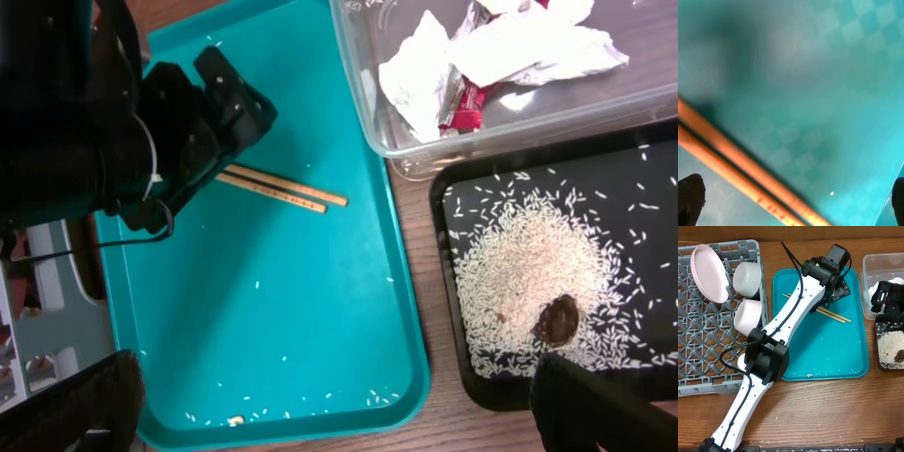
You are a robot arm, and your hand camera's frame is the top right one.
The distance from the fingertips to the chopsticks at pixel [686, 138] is 7.2 cm.
